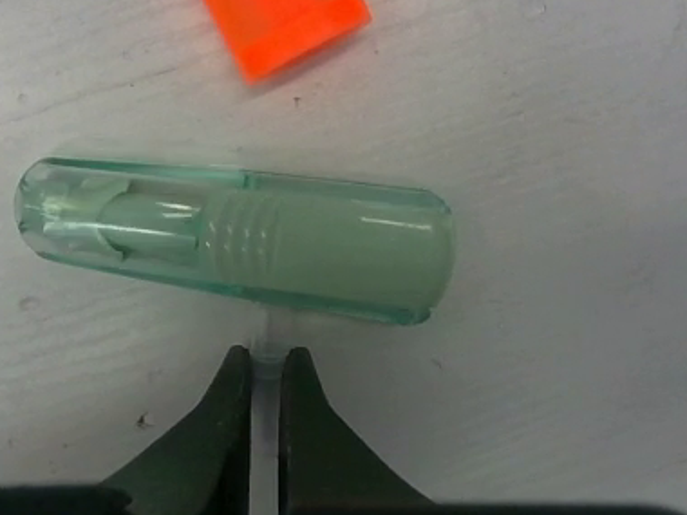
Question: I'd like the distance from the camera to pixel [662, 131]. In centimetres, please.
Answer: About 15.0 cm from the camera.

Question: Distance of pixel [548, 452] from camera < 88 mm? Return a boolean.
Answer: false

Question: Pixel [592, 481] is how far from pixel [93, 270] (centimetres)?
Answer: The distance is about 12.0 cm.

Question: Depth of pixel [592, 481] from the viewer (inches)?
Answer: Pixel [592, 481] sits about 6.4 in away.

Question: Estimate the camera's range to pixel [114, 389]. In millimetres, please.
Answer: Approximately 149 mm.

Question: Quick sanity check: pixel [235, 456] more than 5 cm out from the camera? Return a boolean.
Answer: true

